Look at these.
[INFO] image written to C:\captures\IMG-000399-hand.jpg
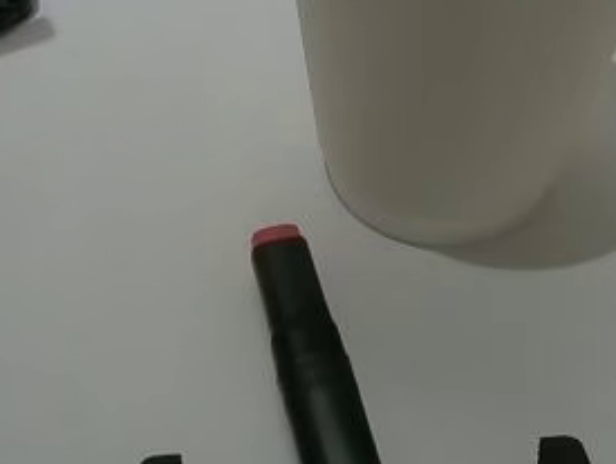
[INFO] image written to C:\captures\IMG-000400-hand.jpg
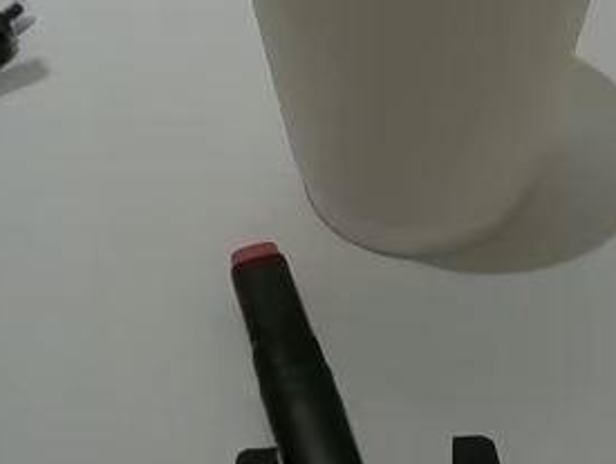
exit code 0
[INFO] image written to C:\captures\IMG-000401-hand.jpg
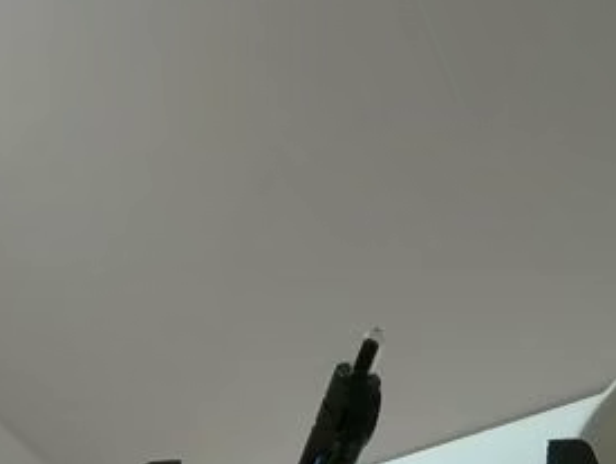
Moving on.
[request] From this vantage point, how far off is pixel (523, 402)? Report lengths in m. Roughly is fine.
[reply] Close to 0.56 m.
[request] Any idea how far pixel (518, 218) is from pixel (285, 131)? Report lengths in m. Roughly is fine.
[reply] Looks like 0.14 m.
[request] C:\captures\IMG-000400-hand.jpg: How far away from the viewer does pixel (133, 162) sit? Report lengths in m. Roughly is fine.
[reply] Around 0.26 m.
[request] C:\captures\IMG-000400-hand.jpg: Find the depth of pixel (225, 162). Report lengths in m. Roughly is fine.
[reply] It's roughly 0.25 m from the lens.
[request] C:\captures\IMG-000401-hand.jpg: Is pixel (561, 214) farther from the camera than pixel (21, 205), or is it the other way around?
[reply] Pixel (21, 205), it's more distant.
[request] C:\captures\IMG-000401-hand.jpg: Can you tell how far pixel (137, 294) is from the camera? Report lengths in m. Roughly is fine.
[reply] Looks like 0.68 m.
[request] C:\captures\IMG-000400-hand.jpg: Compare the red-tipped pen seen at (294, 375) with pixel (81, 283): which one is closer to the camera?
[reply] The red-tipped pen seen at (294, 375).
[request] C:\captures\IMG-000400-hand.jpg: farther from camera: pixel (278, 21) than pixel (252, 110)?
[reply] No.
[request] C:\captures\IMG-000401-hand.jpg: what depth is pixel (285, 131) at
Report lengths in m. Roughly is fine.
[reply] Approximately 0.50 m.
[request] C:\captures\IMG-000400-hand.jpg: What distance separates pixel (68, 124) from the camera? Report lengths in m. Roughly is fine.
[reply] Roughly 0.27 m.
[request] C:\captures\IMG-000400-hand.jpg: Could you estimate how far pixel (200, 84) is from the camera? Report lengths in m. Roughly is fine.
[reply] That's 0.28 m.
